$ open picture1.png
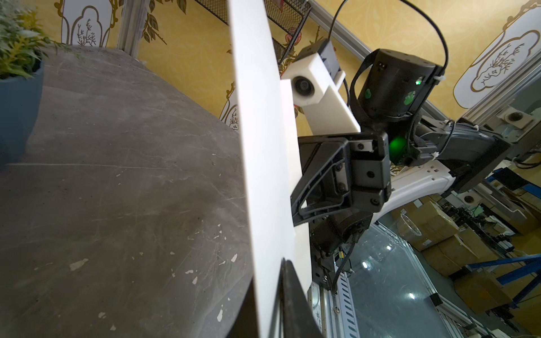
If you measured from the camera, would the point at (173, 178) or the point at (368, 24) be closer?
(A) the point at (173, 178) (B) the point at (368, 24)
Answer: (A)
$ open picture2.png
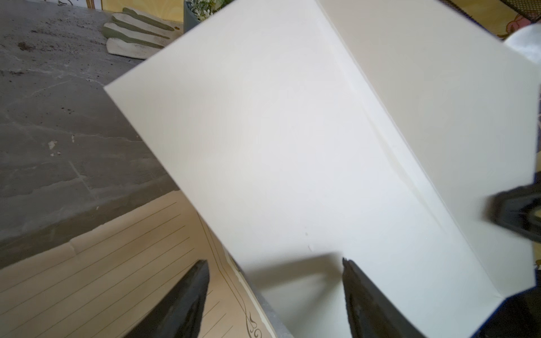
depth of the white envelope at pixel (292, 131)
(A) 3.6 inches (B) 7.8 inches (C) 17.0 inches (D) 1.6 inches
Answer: (A)
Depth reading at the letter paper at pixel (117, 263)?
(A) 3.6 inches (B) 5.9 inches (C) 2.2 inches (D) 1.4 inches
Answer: (B)
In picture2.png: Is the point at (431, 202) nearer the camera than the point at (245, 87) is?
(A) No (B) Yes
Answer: (A)
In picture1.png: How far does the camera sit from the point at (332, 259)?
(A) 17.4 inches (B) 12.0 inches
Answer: (A)
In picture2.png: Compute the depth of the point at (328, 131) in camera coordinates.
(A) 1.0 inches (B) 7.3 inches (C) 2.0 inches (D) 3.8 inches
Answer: (D)
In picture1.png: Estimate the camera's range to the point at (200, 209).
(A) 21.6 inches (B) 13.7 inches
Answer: (B)
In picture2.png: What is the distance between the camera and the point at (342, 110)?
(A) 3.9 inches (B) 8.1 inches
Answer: (A)
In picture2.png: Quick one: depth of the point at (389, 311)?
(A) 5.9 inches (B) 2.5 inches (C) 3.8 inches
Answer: (B)
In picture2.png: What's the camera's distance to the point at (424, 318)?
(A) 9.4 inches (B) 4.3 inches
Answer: (B)
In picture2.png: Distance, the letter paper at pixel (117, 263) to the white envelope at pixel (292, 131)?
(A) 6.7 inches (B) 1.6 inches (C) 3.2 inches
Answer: (A)
